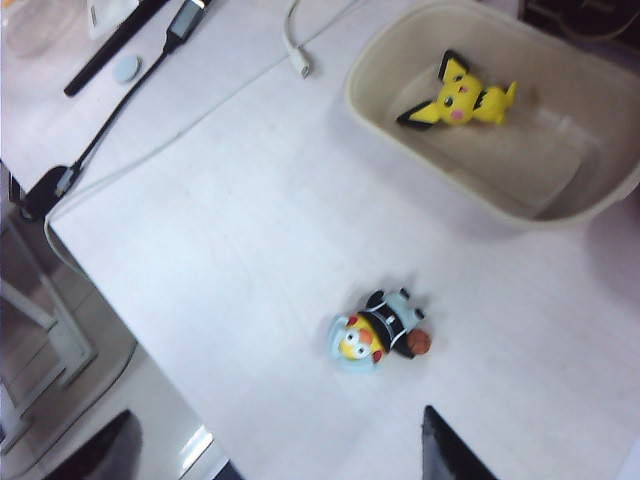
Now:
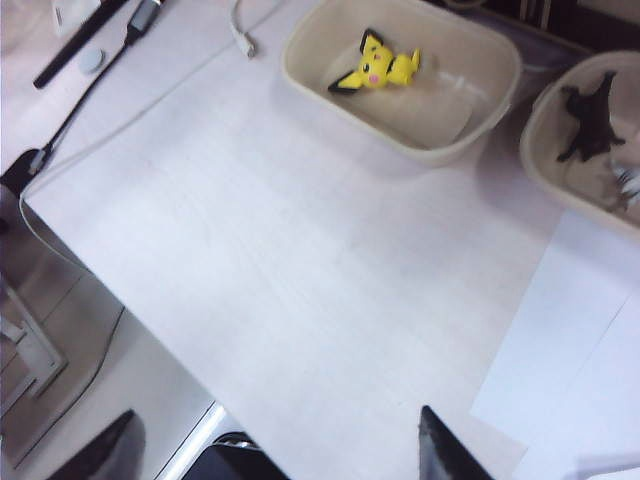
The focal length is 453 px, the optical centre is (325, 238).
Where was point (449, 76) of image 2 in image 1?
[551, 115]
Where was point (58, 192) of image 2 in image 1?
[86, 218]
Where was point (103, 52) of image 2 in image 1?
[140, 60]
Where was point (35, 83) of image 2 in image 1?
[66, 90]
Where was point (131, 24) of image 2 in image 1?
[171, 29]
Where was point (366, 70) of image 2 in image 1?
[448, 104]
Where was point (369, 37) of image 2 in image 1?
[450, 61]
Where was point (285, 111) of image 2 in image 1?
[343, 143]
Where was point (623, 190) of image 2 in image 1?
out of view
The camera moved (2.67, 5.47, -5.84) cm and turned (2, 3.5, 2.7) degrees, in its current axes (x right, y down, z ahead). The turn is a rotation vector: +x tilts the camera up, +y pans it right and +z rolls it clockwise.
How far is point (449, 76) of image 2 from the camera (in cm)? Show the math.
Match in image 1: (551, 115)
Lens distortion: small
Without the rotation = (551, 115) rotated by (-2, -3.5, -2.7) degrees = (510, 125)
Shift in x = 510 - 449 = 61 px
Pixels from centre = 510 - 325 = 185 px
Depth = (focal length * move right - pixels from centre * move ahead) / shift = (453 * 2.67 - 185 * (-5.84)) / 61 = (1209.51 - (-1080.4)) / 61 = 2289.91 / 61 = 37.5 cm
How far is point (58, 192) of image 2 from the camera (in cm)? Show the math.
Match in image 1: (86, 218)
Lens distortion: small
Without the rotation = (86, 218) rotated by (-2, -3.5, -2.7) degrees = (49, 246)
Shift in y = 246 - 192 = 54 px
Pixels from centre = 246 - 238 = 8 px
Depth = (focal length * move down - pixels from centre * move ahead) / shift = (453 * 5.47 - 8 * (-5.84)) / 54 = (2477.91 - (-46.72)) / 54 = 2524.63 / 54 = 46.8 cm
